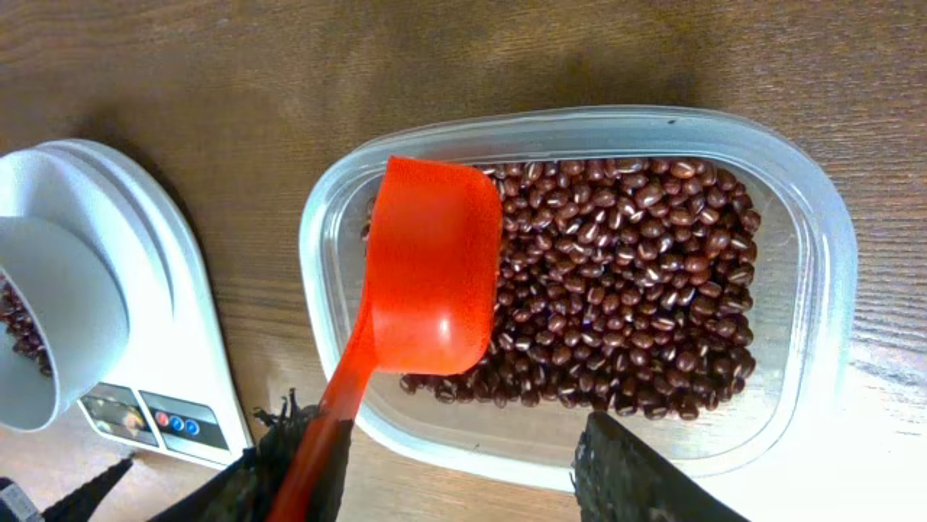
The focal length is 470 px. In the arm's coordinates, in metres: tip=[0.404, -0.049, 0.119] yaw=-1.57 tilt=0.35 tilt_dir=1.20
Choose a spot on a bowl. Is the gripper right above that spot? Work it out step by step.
Bowl: at (55, 274)
Where the gripper would land: (536, 289)
Offset right in the image ~ -0.231 m
Offset up in the image ~ -0.014 m (measured parallel to the ground, though from here the point appears above the landing spot)
Image right, in the arm's axes = (cos(yaw), sin(yaw)) = (cos(-1.57), sin(-1.57)) = (0.001, -1.000)
Image up, in the arm's axes = (-sin(yaw), cos(yaw)) = (1.000, 0.001)
Move = offset right * image right + offset up * image up = -0.231 * (0.001, -1.000) + (-0.014) * (1.000, 0.001) = (-0.014, 0.231) m
Target = tip + move = (0.404, -0.049) + (-0.014, 0.231) = (0.390, 0.182) m
Distance to move = sqrt((-0.014)**2 + 0.231**2) = 0.231 m
Lined up (within 0.02 m)? 0.231 >= 0.02, so no
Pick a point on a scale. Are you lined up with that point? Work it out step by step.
Scale: at (162, 406)
Where the gripper would land: (536, 289)
Offset right in the image ~ -0.250 m
Offset up in the image ~ -0.127 m
Image right, in the arm's axes = (cos(yaw), sin(yaw)) = (cos(-1.57), sin(-1.57)) = (0.001, -1.000)
Image up, in the arm's axes = (-sin(yaw), cos(yaw)) = (1.000, 0.001)
Move = offset right * image right + offset up * image up = -0.250 * (0.001, -1.000) + (-0.127) * (1.000, 0.001) = (-0.127, 0.250) m
Target = tip + move = (0.404, -0.049) + (-0.127, 0.250) = (0.277, 0.201) m
Distance to move = sqrt((-0.127)**2 + 0.250**2) = 0.280 m
Lined up (within 0.02 m)? 0.280 >= 0.02, so no
